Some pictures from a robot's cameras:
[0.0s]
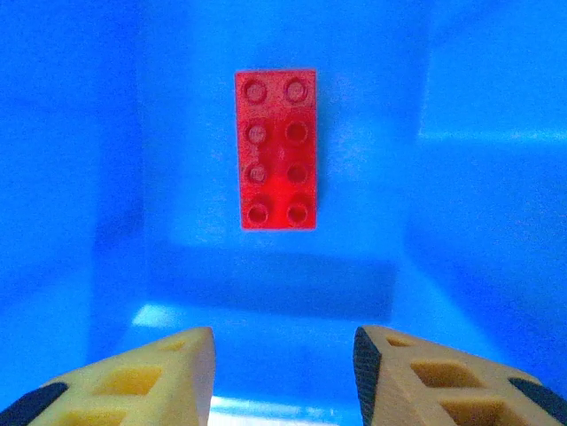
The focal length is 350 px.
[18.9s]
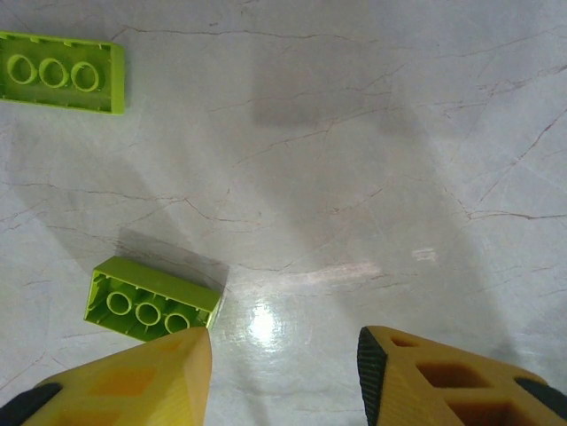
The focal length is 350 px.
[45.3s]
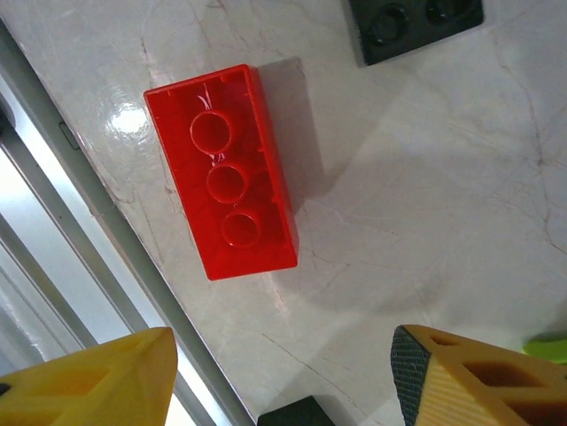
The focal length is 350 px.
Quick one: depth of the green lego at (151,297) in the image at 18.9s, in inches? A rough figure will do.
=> 7 inches.
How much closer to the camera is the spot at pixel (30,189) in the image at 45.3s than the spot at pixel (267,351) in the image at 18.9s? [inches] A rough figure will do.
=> 2 inches.
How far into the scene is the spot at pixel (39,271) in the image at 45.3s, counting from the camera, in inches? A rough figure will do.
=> 6 inches.
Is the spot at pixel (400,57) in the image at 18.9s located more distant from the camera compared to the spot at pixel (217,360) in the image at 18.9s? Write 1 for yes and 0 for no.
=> 0
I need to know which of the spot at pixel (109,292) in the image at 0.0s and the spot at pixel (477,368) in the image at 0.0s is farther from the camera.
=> The spot at pixel (109,292) in the image at 0.0s.
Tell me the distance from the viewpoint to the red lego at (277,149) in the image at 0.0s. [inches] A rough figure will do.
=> 6 inches.
